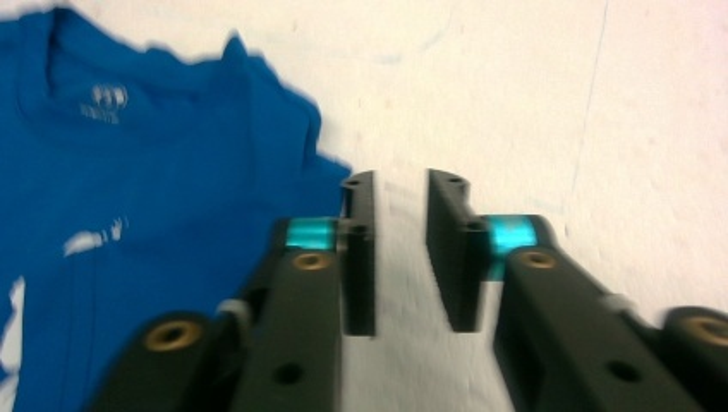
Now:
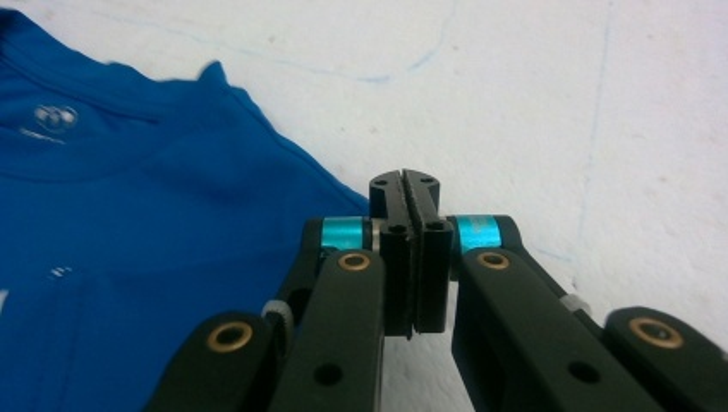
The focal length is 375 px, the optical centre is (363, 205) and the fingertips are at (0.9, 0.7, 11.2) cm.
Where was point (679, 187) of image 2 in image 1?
[666, 148]
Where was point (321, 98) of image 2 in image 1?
[341, 77]
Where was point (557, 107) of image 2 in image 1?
[555, 79]
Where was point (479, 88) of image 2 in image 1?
[484, 64]
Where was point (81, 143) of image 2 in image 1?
[130, 123]
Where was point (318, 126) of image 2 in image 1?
[338, 101]
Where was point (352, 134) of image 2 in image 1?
[369, 108]
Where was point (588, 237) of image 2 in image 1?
[580, 190]
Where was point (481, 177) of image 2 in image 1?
[484, 143]
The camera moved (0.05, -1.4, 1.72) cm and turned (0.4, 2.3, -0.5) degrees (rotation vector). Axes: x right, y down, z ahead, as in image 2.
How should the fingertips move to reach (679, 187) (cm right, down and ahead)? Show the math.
Match in image 1: (666, 148)
Lens distortion: small
Corrected for the turn = (666, 148) rotated by (-0.4, -2.3, 0.5) degrees = (642, 155)
Shift in x = 642 - 679 = -37 px
Pixels from centre = 642 - 363 = 279 px
Depth = (focal length * move right - pixels from centre * move ahead) / shift = (375 * 0.05 - 279 * 1.72) / (-37) = (18.75 - 479.88) / (-37) = -461.13 / (-37) = 12.5 cm
Right of the camera: about 10.7 cm
Down from the camera: about -0.6 cm
Offset = (right, down, depth) - fingertips = (10.7, -0.6, 12.5) - (0.9, 0.7, 11.2) = (9.8, -1.3, 1.3) cm
Between the fingers? no
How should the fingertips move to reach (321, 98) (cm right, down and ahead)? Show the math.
Match in image 1: (341, 77)
Lens distortion: small
Corrected for the turn = (341, 77) rotated by (-0.4, -2.3, 0.5) degrees = (327, 79)
Shift in y = 79 - 98 = -19 px
Pixels from centre = 79 - 205 = -126 px
Depth = (focal length * move down - pixels from centre * move ahead) / shift = (375 * (-1.4) - (-126) * 1.72) / (-19) = (-525 - (-216.72)) / (-19) = -308.28 / (-19) = 16.2 cm
Right of the camera = (x - centre x) * depth / focal length = (321 - 363) * 16.2 / 375 = -1.8 cm
Down from the camera = (y - centre y) * depth / focal length = (98 - 205) * 16.2 / 375 = -4.6 cm
Offset = (right, down, depth) - fingertips = (-1.8, -4.6, 16.2) - (0.9, 0.7, 11.2) = (-2.7, -5.3, 5.0) cm
Between the fingers? no
